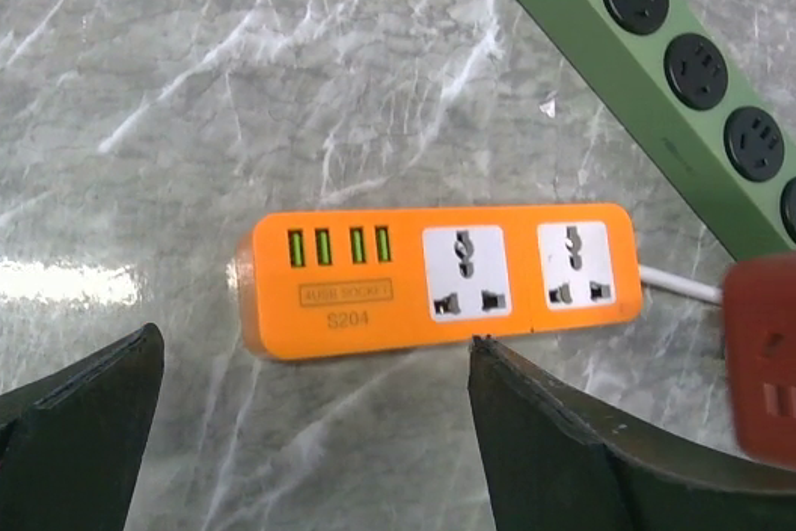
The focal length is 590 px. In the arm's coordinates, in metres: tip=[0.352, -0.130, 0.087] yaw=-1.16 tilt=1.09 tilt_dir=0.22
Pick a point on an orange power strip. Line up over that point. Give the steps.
Orange power strip: at (333, 281)
Going straight down, the gripper lands at: (273, 353)
Error right in the image ~ 0.020 m
Error up in the image ~ 0.025 m
Image right, in the arm's axes = (cos(yaw), sin(yaw)) = (cos(-1.16), sin(-1.16)) = (0.399, -0.917)
Image up, in the arm's axes = (-sin(yaw), cos(yaw)) = (0.917, 0.399)
Move = error right * image right + error up * image up = 0.020 * (0.399, -0.917) + 0.025 * (0.917, 0.399) = (0.031, -0.008) m
Target = tip + move = (0.352, -0.130) + (0.031, -0.008) = (0.383, -0.138) m
Distance to move = sqrt(0.031**2 + (-0.008)**2) = 0.032 m
Lined up already (within 0.02 m)? 0.032 >= 0.02, so no
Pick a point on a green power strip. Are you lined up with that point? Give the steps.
Green power strip: at (629, 32)
Going straight down, the gripper lands at: (273, 353)
Error right in the image ~ 0.154 m
Error up in the image ~ 0.143 m
Image right, in the arm's axes = (cos(yaw), sin(yaw)) = (cos(-1.16), sin(-1.16)) = (0.399, -0.917)
Image up, in the arm's axes = (-sin(yaw), cos(yaw)) = (0.917, 0.399)
Move = error right * image right + error up * image up = 0.154 * (0.399, -0.917) + 0.143 * (0.917, 0.399) = (0.193, -0.084) m
Target = tip + move = (0.352, -0.130) + (0.193, -0.084) = (0.545, -0.214) m
Distance to move = sqrt(0.193**2 + (-0.084)**2) = 0.210 m
Lined up (within 0.02 m)? 0.210 >= 0.02, so no
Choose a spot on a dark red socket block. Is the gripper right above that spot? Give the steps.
Dark red socket block: at (772, 291)
Going straight down, the gripper lands at: (273, 353)
Error right in the image ~ 0.111 m
Error up in the image ~ 0.015 m
Image right, in the arm's axes = (cos(yaw), sin(yaw)) = (cos(-1.16), sin(-1.16)) = (0.399, -0.917)
Image up, in the arm's axes = (-sin(yaw), cos(yaw)) = (0.917, 0.399)
Move = error right * image right + error up * image up = 0.111 * (0.399, -0.917) + 0.015 * (0.917, 0.399) = (0.058, -0.096) m
Target = tip + move = (0.352, -0.130) + (0.058, -0.096) = (0.410, -0.226) m
Distance to move = sqrt(0.058**2 + (-0.096)**2) = 0.112 m
Lined up (within 0.02 m)? 0.112 >= 0.02, so no
